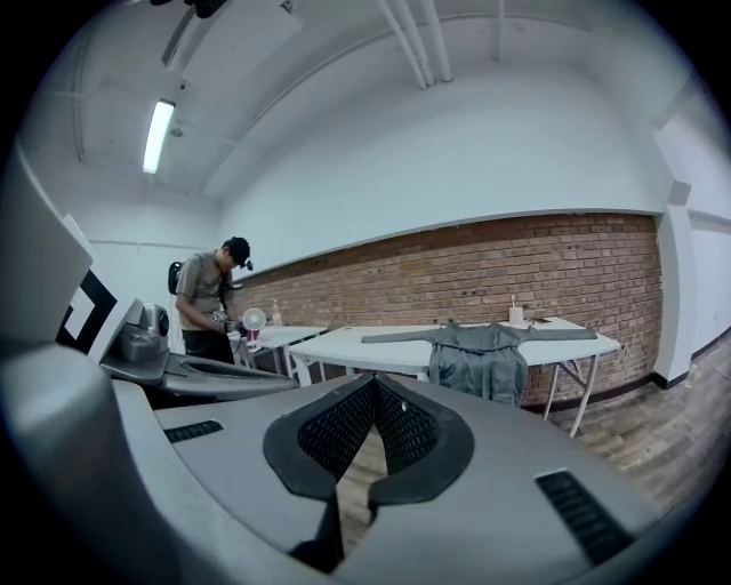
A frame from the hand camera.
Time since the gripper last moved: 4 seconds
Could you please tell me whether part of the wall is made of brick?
Yes, it is.
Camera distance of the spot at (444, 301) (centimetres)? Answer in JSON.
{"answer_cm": 114}
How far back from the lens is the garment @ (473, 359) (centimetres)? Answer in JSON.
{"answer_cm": 56}
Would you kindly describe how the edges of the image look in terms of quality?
Dark and distorted, like a fisheye view.
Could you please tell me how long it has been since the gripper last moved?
It has been 4 seconds since the gripper last moved.
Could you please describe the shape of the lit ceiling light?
The lit ceiling light is a long, narrow rectangle.
